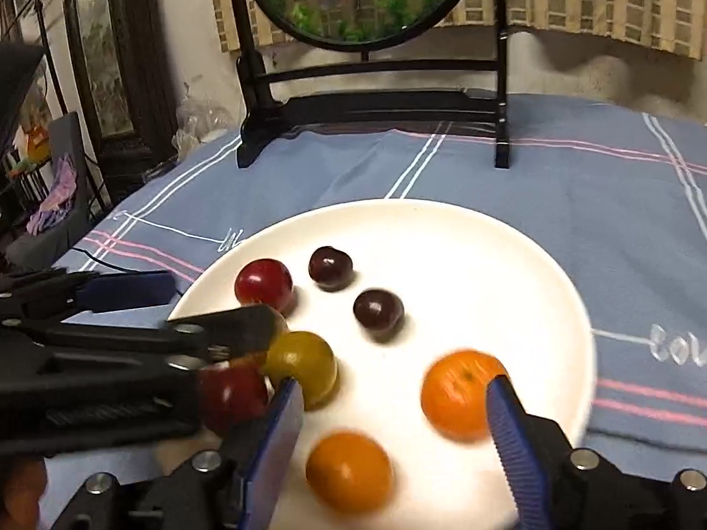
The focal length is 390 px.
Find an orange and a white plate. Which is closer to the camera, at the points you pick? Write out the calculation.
Orange: at (453, 399), depth ≈ 16.8 cm
White plate: at (473, 285), depth ≈ 25.6 cm
Depths: 16.8 < 25.6
Closer: orange
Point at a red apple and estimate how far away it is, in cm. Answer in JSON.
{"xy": [262, 281], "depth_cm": 23.7}
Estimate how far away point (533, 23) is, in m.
0.764
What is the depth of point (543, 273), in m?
0.228
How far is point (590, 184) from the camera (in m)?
0.348
